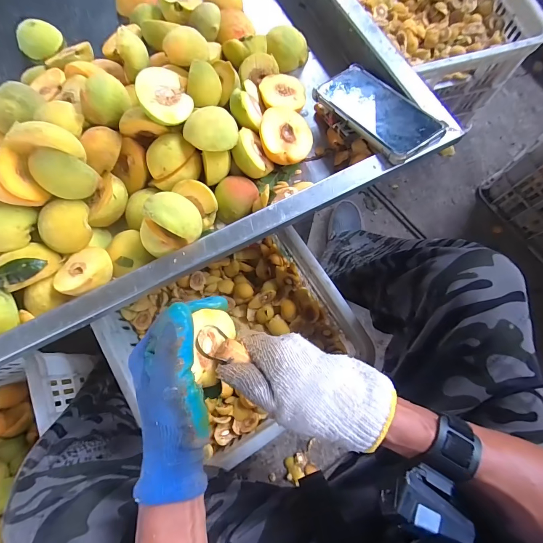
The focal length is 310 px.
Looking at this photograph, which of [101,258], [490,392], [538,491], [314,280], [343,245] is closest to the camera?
[538,491]

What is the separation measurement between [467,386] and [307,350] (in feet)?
0.560

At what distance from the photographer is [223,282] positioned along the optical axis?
2.024 ft

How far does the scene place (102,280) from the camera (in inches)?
13.27

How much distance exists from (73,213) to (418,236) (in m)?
0.766

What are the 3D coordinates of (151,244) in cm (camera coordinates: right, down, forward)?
(-13.1, -3.0, 34.0)

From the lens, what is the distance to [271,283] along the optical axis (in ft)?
1.920

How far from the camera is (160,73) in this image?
1.101ft

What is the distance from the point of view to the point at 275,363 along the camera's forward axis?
10.16 inches

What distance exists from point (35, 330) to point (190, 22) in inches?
17.98

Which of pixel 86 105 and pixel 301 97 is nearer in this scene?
pixel 86 105

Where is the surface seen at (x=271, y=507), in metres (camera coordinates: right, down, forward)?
(0.000, 0.256, 0.337)

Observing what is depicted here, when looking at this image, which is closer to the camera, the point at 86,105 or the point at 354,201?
the point at 86,105

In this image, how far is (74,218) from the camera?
13.40 inches

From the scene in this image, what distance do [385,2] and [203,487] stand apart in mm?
982

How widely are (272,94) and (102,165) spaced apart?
0.762 ft

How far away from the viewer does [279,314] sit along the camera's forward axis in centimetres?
56.6

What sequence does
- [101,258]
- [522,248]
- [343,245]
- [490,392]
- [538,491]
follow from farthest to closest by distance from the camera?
[522,248] → [343,245] → [101,258] → [490,392] → [538,491]

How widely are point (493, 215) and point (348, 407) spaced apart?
31.65 inches

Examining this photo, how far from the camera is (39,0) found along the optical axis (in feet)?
1.732

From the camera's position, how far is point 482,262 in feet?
1.047

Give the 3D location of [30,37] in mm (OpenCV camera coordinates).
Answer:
(-367, -357, 475)

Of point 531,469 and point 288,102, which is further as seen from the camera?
point 288,102
